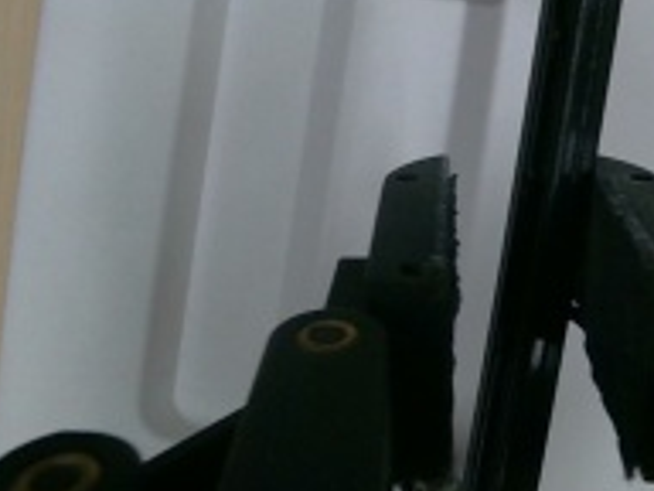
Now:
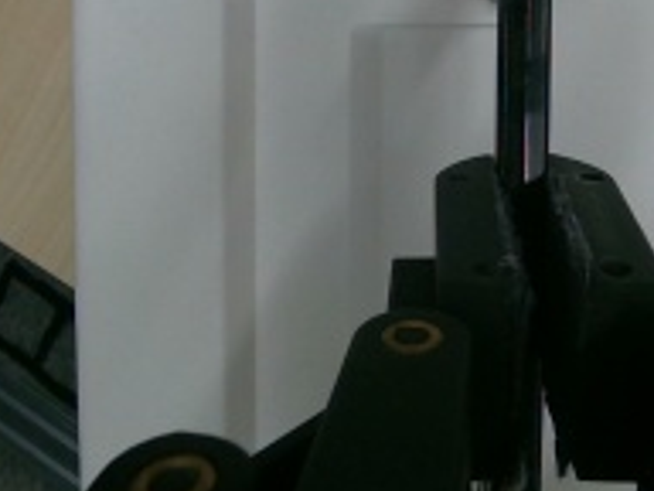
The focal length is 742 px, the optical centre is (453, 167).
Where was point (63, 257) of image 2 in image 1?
out of view
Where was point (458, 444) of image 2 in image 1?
on the gripper
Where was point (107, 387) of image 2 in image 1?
out of view
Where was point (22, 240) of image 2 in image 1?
out of view
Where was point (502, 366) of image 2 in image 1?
on the gripper
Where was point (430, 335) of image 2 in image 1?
on the gripper
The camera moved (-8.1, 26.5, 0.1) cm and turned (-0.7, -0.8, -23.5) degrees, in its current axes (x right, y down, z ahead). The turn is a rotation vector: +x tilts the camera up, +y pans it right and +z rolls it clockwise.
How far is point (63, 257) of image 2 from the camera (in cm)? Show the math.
Same point in image 1: out of view, so can't triangulate
Estimated depth ≈ 31.8 cm
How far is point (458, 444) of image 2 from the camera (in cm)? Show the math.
Same point in image 1: it moves with the camera, so can't triangulate
Estimated depth ≈ 5.9 cm
